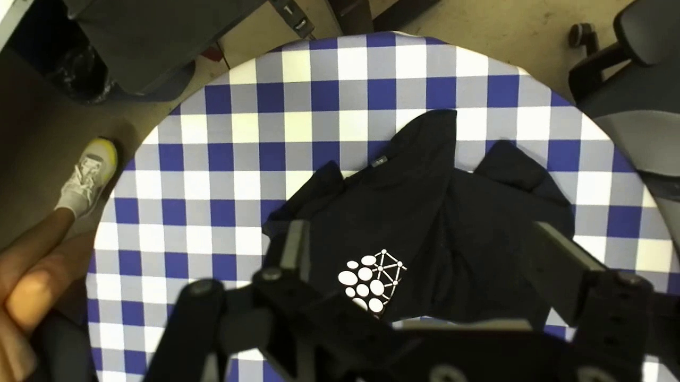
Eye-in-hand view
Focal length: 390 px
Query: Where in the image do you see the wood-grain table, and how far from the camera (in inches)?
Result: I don't see a wood-grain table.
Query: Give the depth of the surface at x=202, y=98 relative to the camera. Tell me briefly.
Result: 23.0 inches, roughly.
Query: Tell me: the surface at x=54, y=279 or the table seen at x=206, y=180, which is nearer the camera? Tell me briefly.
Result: The table seen at x=206, y=180, I think.
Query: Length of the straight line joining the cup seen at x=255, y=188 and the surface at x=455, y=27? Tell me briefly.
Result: The camera can't see the cup from here.
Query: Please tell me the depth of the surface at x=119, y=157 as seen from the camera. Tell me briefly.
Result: The surface at x=119, y=157 sits about 53.1 inches away.
